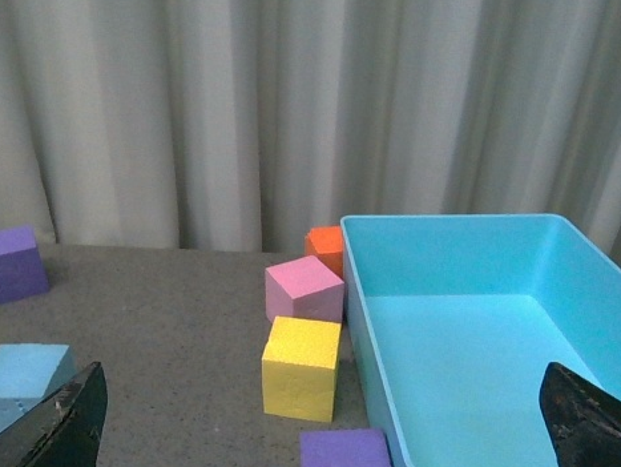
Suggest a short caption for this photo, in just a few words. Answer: Colorful blocks beside an empty bin
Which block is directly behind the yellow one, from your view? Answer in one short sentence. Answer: The pink block is directly behind the yellow block.
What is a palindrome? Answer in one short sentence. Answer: A palindrome is a word or phrase that reads the same forwards and backwards.
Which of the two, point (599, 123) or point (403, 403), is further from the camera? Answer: point (599, 123)
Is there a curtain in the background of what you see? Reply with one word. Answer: Yes
